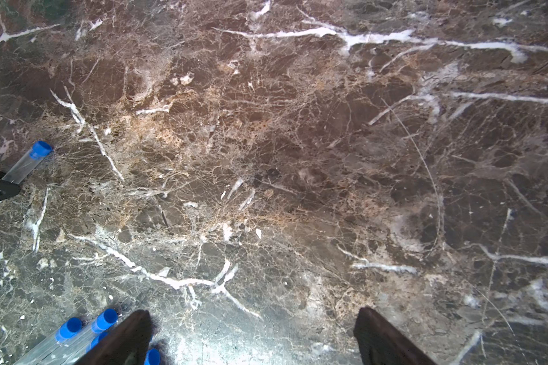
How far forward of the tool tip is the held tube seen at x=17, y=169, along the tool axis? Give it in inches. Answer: 7.0 inches
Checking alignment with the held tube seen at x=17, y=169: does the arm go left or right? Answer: left
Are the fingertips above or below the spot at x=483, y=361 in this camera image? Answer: above
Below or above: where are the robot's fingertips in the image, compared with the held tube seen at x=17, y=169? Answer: below
